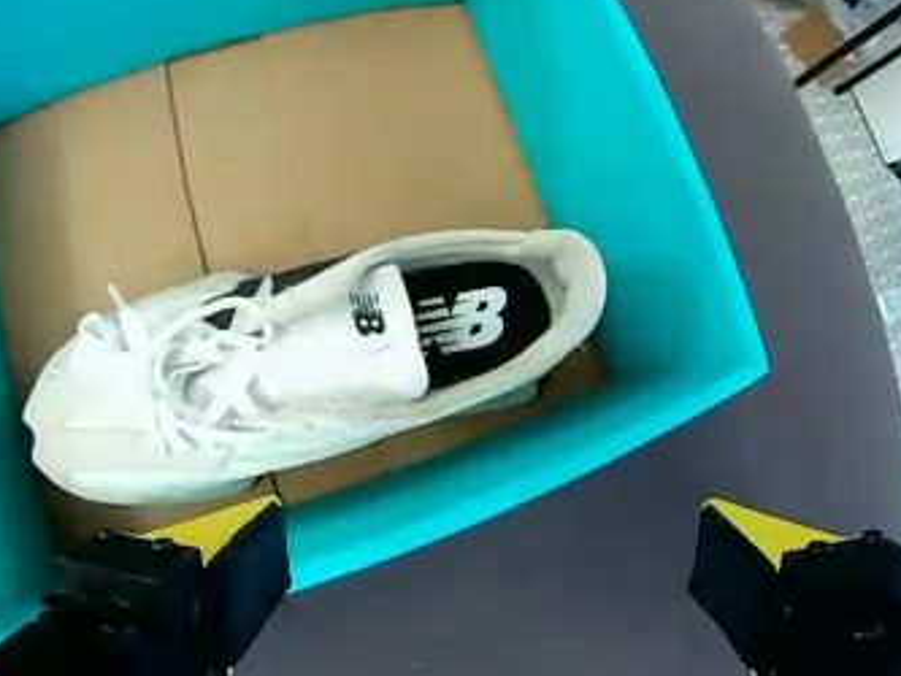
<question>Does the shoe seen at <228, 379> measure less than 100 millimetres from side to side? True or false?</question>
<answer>true</answer>
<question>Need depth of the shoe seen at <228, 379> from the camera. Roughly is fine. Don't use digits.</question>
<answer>two hundred seven millimetres</answer>
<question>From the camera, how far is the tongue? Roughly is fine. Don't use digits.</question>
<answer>two hundred ten millimetres</answer>
